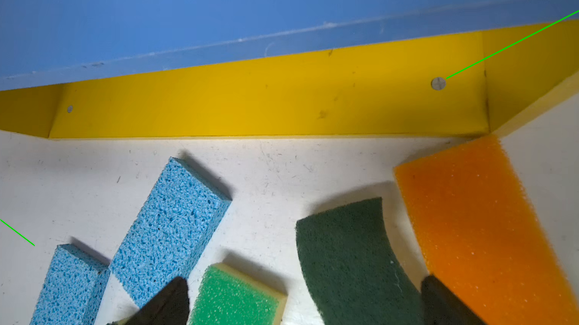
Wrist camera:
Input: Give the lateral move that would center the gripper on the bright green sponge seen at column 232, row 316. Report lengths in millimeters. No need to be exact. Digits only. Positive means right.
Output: -54
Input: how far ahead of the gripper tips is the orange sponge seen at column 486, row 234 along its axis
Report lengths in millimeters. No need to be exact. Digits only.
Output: 53
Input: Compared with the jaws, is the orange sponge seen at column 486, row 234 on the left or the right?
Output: right
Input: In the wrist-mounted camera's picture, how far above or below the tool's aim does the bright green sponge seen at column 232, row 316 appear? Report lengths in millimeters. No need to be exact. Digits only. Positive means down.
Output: 114
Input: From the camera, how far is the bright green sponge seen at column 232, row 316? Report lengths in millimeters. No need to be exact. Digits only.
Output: 198
